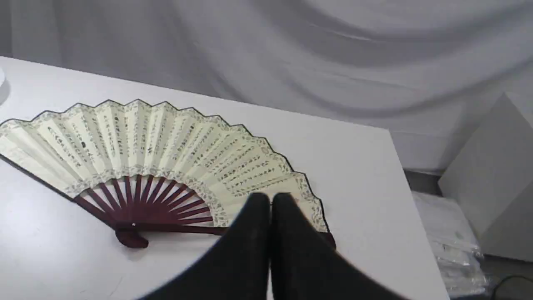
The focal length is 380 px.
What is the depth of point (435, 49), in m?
1.520
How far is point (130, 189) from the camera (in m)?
0.601
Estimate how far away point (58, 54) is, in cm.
152.7
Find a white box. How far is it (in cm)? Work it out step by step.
Pixel: (491, 178)
Opposite edges: (485, 117), (485, 253)
Apparent span = 253 - 117 = 136 px
Physical span: about 57.1 cm
Depth = focal length * physical span / apparent span = 380 * 57.1 / 136 = 159.5 cm
